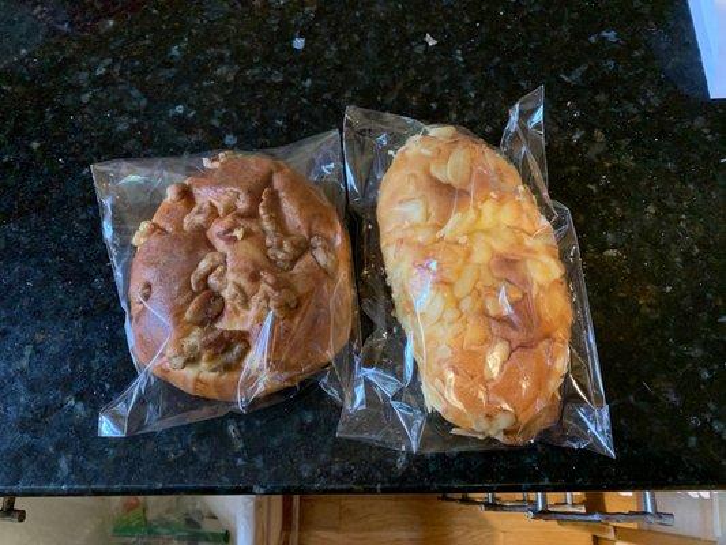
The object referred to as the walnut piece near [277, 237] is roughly 4 cm long.
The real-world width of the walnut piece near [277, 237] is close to 2 cm.
